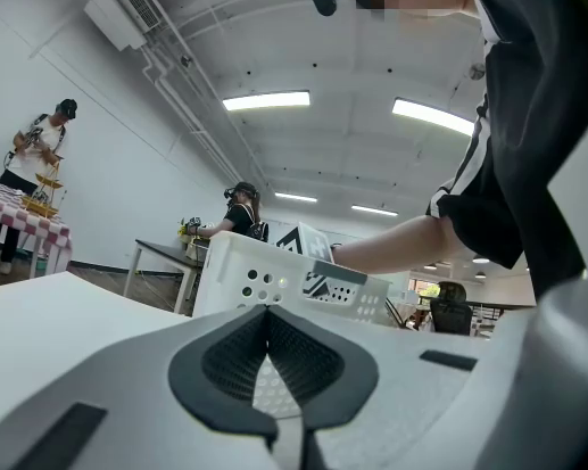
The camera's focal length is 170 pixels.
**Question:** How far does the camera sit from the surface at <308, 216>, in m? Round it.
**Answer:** About 5.52 m.

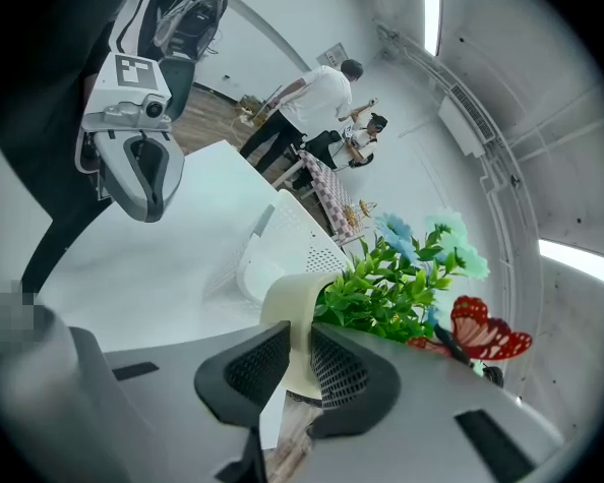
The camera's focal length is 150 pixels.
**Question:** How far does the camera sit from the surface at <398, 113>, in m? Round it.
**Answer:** About 2.01 m.

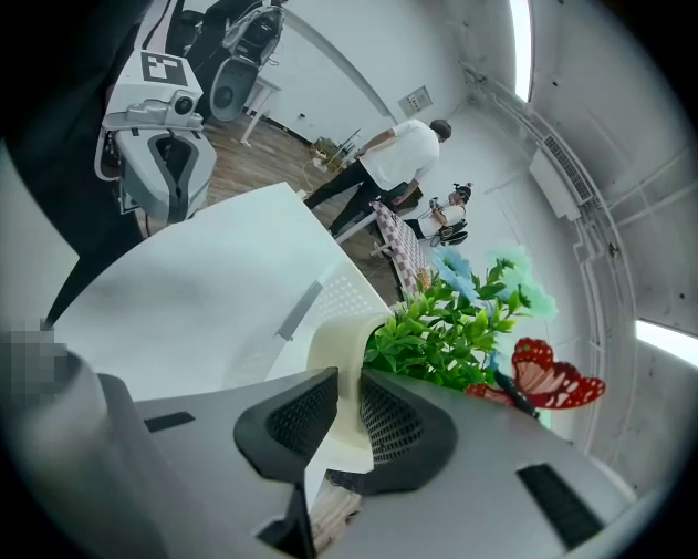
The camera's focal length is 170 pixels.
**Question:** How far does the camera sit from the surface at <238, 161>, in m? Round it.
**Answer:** About 1.28 m.

